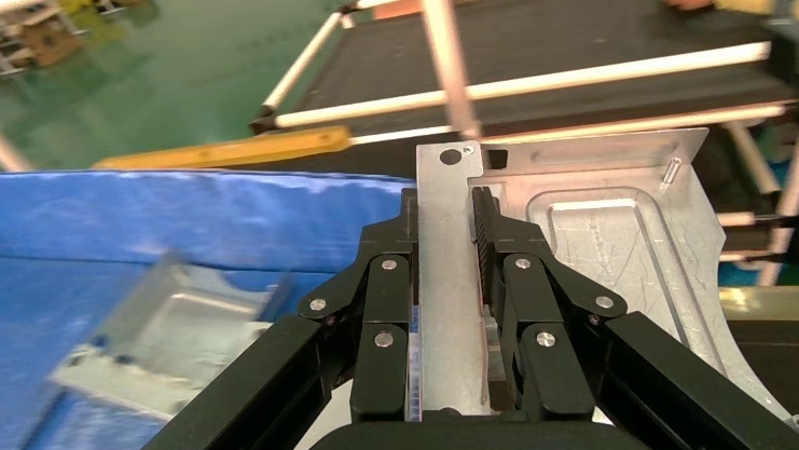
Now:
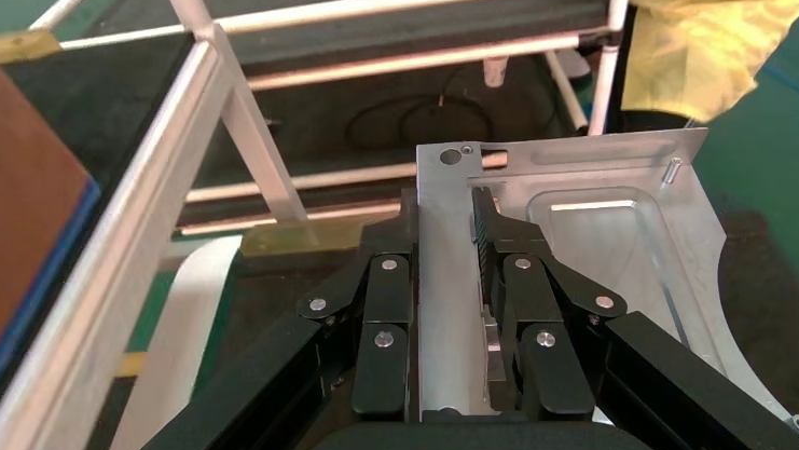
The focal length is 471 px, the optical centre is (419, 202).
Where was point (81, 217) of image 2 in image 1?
hidden
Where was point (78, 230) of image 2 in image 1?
hidden
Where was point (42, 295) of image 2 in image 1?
hidden
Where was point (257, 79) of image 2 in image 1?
[447, 143]
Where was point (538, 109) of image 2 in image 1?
[714, 173]
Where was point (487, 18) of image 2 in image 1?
[674, 90]
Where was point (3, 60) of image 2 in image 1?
[317, 152]
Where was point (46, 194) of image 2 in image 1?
hidden
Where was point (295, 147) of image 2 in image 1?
hidden
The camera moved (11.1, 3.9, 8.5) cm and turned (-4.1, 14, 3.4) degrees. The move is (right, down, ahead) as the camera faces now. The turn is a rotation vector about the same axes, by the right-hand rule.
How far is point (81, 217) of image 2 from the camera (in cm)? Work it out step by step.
Same point in image 1: hidden, so can't triangulate
Depth by eye ≈ 24.2 cm
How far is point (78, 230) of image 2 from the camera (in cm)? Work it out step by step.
Same point in image 1: hidden, so can't triangulate
Depth by eye ≈ 24.0 cm
